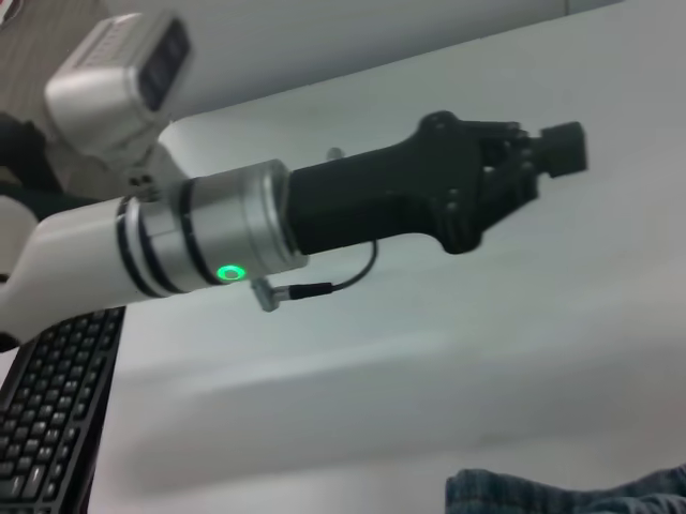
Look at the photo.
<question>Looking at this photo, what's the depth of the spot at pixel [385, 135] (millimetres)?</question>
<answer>Roughly 523 mm.</answer>
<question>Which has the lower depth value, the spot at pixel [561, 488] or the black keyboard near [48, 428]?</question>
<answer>It looks like the spot at pixel [561, 488] is nearer.</answer>
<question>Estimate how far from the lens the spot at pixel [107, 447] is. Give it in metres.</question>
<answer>Looks like 0.396 m.</answer>
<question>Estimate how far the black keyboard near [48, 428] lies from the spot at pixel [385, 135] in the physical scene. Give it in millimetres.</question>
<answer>Approximately 320 mm.</answer>
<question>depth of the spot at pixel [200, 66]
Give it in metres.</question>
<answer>Depth: 0.606 m.</answer>
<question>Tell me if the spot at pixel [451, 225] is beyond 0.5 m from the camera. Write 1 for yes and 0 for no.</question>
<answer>0</answer>
